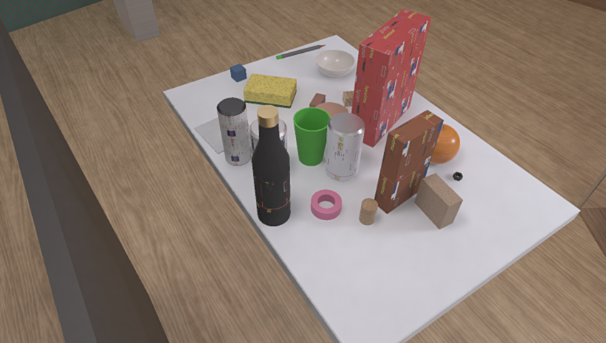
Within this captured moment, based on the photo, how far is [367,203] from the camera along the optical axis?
2.367 feet

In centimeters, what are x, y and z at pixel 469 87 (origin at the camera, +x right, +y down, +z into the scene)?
(94.8, -47.9, 239.5)

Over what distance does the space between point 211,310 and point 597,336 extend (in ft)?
4.313

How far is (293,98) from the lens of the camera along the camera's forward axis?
98.2 centimetres

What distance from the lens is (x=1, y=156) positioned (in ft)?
6.467

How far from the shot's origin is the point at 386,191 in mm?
725

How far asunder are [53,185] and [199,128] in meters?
0.461

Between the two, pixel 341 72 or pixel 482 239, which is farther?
pixel 341 72

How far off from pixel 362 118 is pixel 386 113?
5.2 cm

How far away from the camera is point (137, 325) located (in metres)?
0.654

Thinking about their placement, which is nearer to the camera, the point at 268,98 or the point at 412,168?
the point at 412,168

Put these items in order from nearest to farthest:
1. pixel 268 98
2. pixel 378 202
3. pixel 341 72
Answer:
pixel 378 202, pixel 268 98, pixel 341 72

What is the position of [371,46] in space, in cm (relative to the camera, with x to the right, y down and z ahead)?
(12.0, -22.0, 73.8)

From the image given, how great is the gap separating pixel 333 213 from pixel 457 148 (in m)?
0.277

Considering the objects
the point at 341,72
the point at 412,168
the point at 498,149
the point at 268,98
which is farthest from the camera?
the point at 498,149

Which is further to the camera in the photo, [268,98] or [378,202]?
[268,98]

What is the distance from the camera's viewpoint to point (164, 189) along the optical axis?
6.034 feet

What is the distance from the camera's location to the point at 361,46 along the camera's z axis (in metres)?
0.742

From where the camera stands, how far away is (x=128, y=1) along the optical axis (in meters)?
2.514

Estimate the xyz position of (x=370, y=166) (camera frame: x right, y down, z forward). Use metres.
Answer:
(0.135, -0.009, 0.840)

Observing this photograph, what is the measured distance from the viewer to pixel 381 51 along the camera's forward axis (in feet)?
2.384

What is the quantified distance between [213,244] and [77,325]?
1.344m

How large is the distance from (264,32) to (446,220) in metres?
2.368
